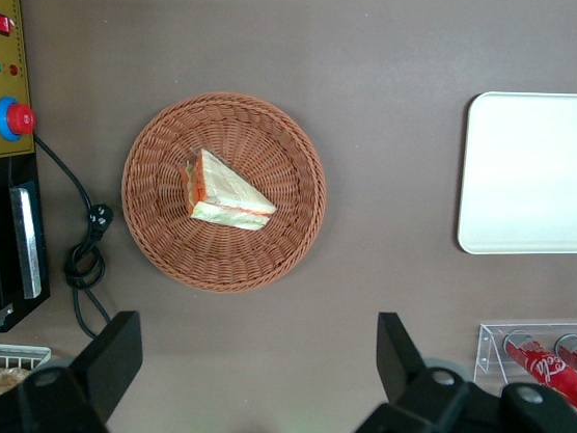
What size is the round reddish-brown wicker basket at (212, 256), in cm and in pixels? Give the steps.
Physical size ≈ 29.0 cm
Edges: (122, 192), (325, 192)
Apparent size = 325 − 122 = 203 px
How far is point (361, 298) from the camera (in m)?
0.683
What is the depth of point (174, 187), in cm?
61.5
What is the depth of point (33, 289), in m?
0.538
